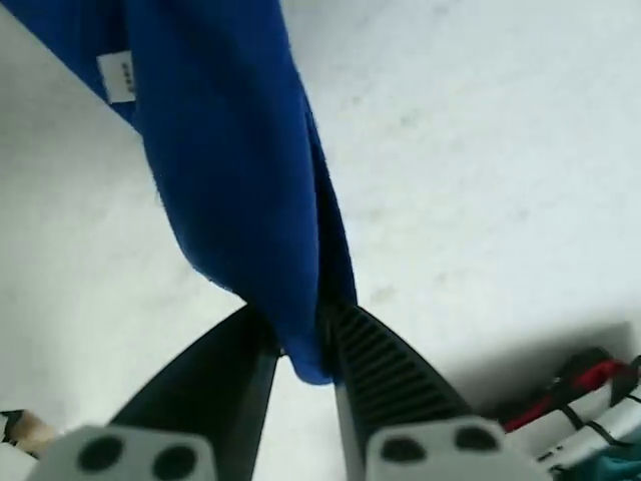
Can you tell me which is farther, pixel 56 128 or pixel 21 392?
pixel 21 392

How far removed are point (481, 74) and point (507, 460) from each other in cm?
15.9

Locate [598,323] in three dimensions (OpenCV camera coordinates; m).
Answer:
(0.140, 0.043, 0.236)

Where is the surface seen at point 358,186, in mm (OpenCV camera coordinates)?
(12, -24, 202)

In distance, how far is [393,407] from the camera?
8.7 cm

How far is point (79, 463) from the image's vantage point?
0.225 feet

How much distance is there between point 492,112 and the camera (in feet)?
0.632

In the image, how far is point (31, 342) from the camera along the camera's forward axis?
227 mm

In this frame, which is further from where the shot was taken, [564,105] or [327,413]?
[327,413]

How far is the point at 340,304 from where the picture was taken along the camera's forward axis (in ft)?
0.418

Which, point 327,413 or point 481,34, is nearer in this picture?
point 481,34

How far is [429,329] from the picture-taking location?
0.234 m

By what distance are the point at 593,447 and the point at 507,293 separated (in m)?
0.077

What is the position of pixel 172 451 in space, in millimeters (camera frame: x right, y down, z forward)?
(-25, 34, 72)

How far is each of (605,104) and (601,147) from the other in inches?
0.73

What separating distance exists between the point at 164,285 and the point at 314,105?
11.0 centimetres

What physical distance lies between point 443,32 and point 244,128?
0.362ft

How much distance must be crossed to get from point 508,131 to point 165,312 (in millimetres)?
180

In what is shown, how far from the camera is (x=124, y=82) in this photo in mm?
173

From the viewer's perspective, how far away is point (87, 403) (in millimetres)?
244

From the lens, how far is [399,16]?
0.177 metres
